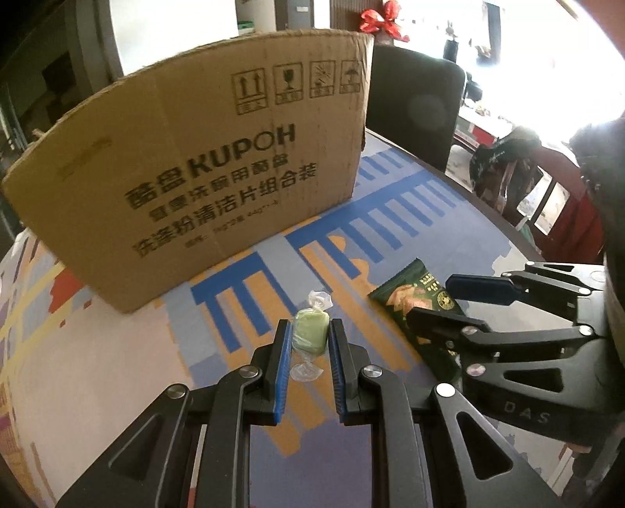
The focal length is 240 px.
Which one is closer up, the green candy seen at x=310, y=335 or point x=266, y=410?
Point x=266, y=410.
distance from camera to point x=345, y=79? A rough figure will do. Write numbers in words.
Eleven centimetres.
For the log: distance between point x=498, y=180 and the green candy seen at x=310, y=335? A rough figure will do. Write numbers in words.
Forty-eight centimetres.
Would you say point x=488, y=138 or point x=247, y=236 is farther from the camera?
Point x=488, y=138.
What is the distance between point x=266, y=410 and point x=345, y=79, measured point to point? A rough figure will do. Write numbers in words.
Seventeen centimetres.
